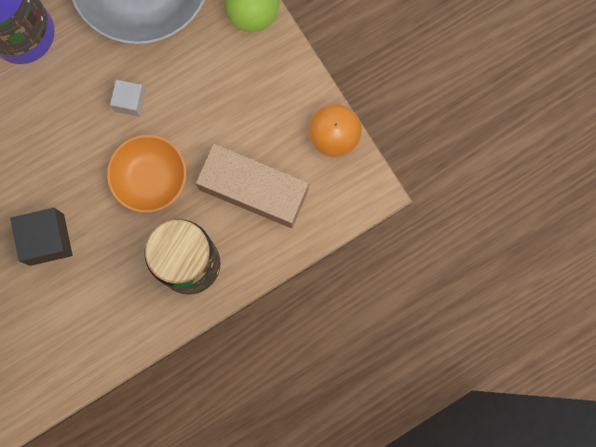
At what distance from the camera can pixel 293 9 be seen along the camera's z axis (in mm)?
2048

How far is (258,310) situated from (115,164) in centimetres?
67.1

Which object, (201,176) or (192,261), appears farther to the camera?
(201,176)

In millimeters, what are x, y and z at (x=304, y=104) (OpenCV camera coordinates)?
(9, -156, 1390)

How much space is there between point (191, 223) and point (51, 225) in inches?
7.94

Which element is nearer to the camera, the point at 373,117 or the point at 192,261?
the point at 192,261

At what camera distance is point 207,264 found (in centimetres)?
123.0

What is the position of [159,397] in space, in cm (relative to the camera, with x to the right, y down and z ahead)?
(-25.4, 31.9, 194.4)

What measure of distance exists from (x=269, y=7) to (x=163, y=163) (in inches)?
9.53

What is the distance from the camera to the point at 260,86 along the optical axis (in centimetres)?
139.4

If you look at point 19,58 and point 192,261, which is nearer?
point 192,261

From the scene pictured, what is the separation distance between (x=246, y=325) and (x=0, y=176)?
0.698 meters

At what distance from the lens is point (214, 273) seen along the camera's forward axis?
1310 millimetres

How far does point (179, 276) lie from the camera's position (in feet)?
3.988

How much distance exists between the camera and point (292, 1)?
6.727 ft

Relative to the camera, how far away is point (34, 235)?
1311mm

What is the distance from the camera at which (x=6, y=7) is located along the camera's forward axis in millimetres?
1223
